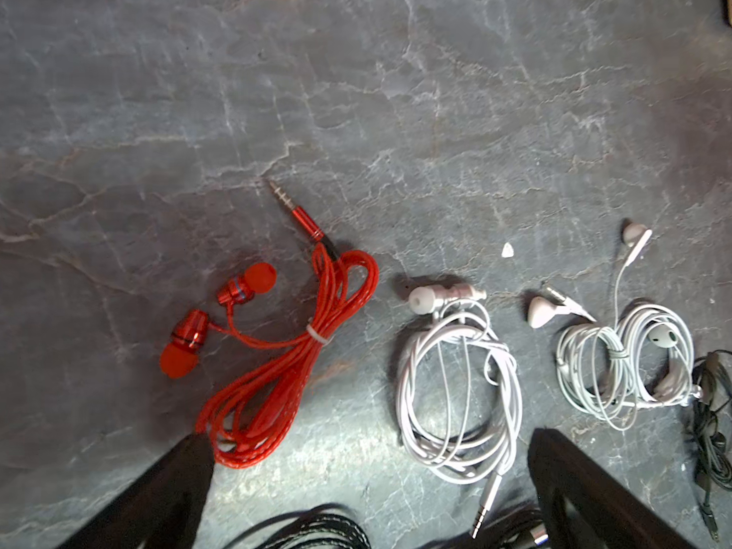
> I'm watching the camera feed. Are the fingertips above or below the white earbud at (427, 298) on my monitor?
below
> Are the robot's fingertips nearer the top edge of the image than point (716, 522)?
yes
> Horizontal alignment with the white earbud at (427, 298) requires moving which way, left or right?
right
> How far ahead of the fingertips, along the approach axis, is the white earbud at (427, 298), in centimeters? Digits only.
7.0
